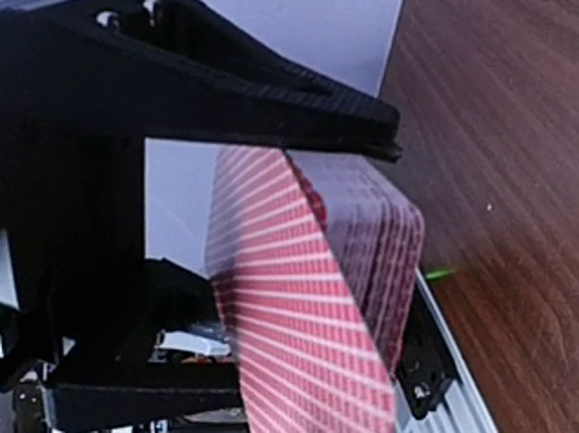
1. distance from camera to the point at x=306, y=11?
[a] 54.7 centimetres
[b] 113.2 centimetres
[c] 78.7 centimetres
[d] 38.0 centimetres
[a] 54.7 centimetres
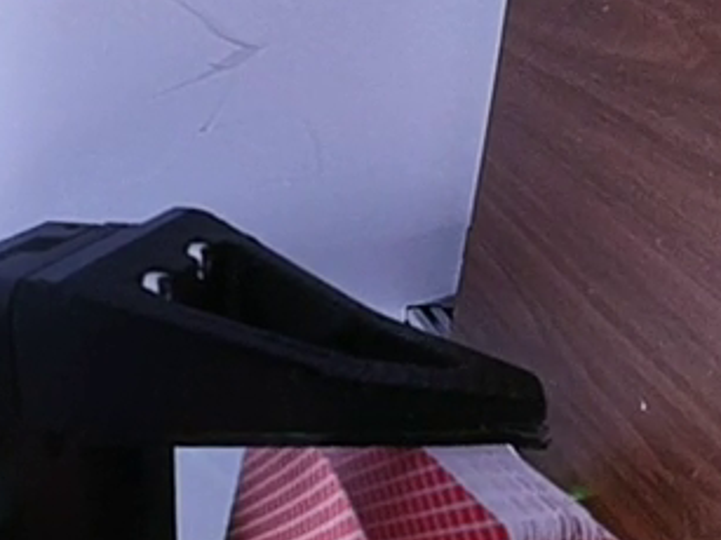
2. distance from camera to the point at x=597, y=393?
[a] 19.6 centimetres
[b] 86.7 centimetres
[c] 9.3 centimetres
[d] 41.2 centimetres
[d] 41.2 centimetres
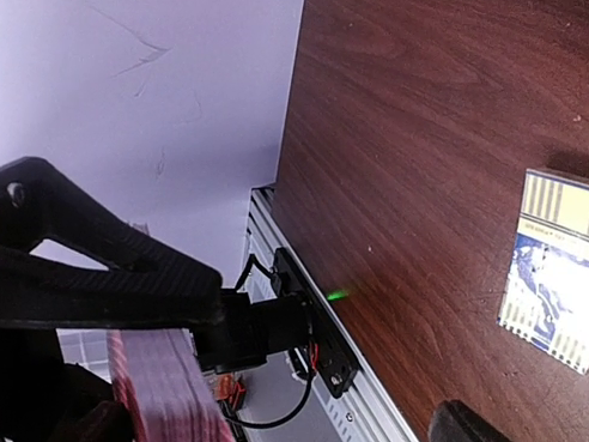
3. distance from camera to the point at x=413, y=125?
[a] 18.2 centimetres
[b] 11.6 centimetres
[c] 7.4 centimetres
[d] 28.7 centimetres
[d] 28.7 centimetres
